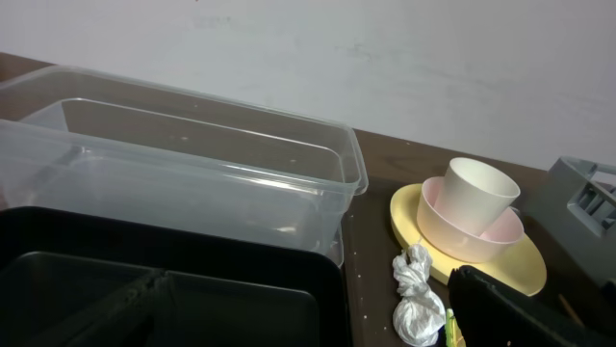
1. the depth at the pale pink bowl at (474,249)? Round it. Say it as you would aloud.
thirteen inches
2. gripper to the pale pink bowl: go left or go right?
right
